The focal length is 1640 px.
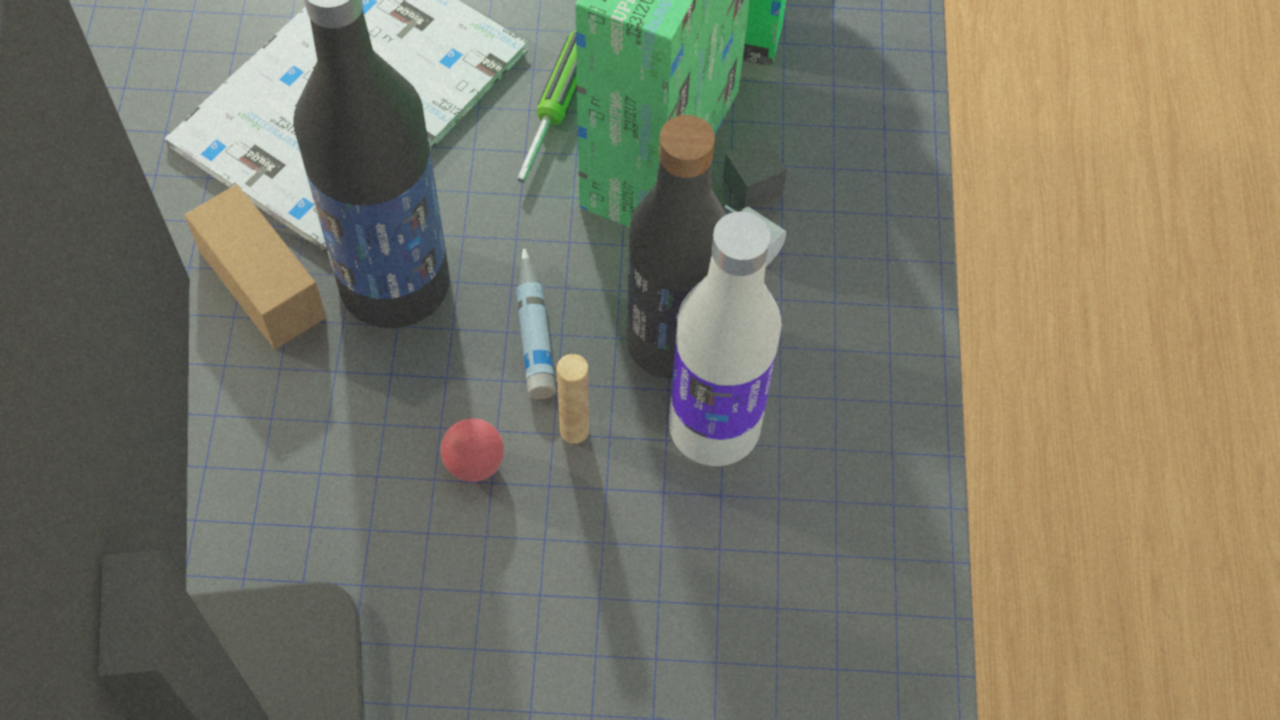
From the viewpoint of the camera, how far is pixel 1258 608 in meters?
1.789

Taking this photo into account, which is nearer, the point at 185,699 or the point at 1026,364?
the point at 185,699

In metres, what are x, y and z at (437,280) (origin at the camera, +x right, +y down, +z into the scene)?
(-0.134, -0.053, 1.084)

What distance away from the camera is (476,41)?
3.947 ft

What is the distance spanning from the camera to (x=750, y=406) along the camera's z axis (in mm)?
992

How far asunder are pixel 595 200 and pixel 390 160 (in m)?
0.223

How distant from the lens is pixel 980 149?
2066 millimetres

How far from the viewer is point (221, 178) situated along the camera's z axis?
3.781ft

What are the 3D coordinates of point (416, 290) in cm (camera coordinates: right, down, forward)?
(-14.6, -4.5, 106.9)

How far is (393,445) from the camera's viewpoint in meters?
1.060

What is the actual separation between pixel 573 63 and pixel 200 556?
43.6cm

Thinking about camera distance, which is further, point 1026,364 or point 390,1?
point 1026,364

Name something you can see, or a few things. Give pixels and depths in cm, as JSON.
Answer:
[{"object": "marker", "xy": [534, 333], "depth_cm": 108.1}, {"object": "box", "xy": [647, 87], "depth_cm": 99.5}]

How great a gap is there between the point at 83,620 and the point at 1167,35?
5.965 feet

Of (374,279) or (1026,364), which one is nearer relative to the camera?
(374,279)

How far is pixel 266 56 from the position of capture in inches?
46.94

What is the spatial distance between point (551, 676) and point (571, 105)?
426 mm

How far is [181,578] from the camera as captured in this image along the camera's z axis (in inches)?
34.94
